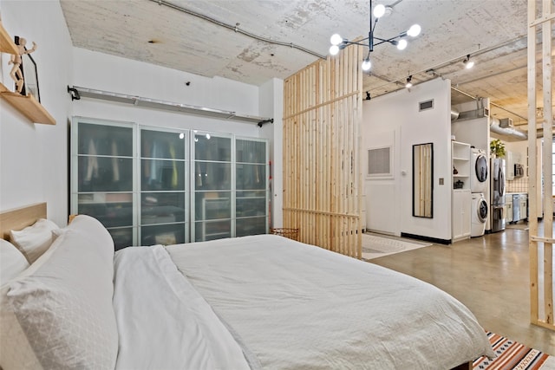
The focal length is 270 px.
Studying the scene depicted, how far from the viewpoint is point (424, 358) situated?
3.67 ft

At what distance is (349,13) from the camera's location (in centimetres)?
319

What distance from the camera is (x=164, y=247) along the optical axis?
2277 millimetres

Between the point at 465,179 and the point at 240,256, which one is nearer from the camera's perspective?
the point at 240,256

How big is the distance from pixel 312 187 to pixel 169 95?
2788 mm

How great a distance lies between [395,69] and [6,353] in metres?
5.66

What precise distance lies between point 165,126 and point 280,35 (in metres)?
2.28

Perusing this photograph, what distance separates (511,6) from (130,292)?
4.62 m

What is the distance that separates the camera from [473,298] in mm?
2795

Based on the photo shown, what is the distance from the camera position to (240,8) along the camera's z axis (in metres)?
3.08

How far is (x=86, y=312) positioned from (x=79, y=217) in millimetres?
1583

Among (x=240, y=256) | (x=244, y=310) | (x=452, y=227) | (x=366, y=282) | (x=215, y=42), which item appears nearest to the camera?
(x=244, y=310)

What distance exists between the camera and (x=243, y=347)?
92 cm

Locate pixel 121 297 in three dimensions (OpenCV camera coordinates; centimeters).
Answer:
(-69, 50, 122)

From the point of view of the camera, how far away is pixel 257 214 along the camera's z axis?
477cm

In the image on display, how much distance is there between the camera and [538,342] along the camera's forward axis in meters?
2.05

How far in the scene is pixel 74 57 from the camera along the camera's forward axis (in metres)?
3.79

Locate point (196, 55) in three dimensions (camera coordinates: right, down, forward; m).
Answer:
(-1.21, -1.94, 4.09)

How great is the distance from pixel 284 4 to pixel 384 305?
312 cm

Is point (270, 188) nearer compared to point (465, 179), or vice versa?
point (270, 188)

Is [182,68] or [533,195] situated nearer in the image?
[533,195]

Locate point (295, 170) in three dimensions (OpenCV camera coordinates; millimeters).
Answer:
(309, -256, 4762)

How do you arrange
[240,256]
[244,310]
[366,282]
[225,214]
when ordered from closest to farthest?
[244,310] → [366,282] → [240,256] → [225,214]
